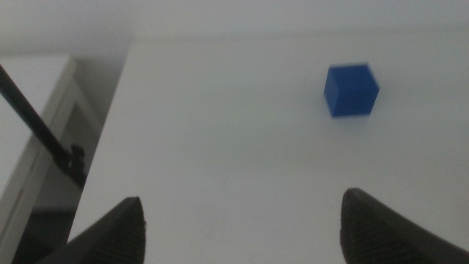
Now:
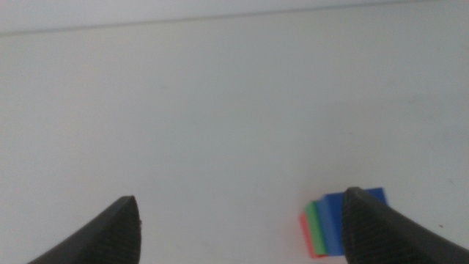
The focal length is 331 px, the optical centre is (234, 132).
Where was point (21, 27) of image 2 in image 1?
[171, 33]
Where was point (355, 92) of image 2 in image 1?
out of view
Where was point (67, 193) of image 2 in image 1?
[221, 160]
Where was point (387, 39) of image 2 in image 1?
out of view
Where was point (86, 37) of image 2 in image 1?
[228, 42]
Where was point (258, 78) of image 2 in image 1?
[404, 71]
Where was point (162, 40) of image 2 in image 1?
[300, 44]
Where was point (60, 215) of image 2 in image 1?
[214, 179]
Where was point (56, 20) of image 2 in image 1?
[204, 27]
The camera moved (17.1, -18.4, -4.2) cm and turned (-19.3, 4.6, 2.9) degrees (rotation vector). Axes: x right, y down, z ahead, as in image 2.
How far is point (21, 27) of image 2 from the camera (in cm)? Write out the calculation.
Same point in image 1: (171, 33)
Lens distortion: small
Corrected for the turn = (171, 33) rotated by (19.3, -4.6, -2.9) degrees = (119, -107)
Parallax in y = -107 - 27 = -134 px
Pixels from centre = -107 - 132 = -239 px
Depth = (focal length · move down - pixels from centre · move ahead) / parallax = (331 · (-18.4) - (-239) · (-4.2)) / (-134) = (-6090.4 - 1003.8) / (-134) = -7094.2 / (-134) = 52.9 cm
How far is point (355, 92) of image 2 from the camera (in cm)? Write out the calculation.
Same point in image 1: out of view, so can't triangulate
Depth by eye ≈ 49.6 cm
